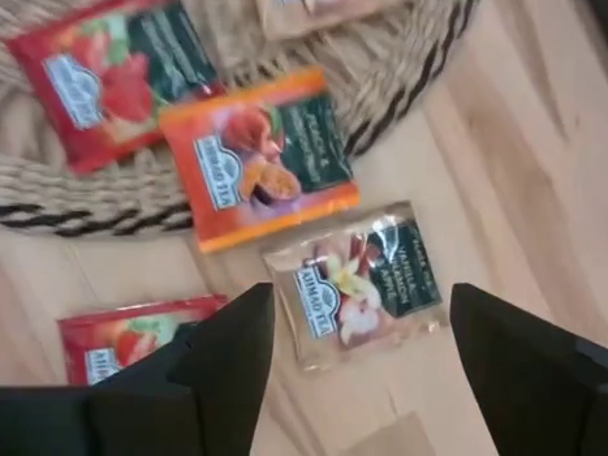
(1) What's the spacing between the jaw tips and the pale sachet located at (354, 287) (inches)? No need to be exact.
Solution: 4in, roughly.
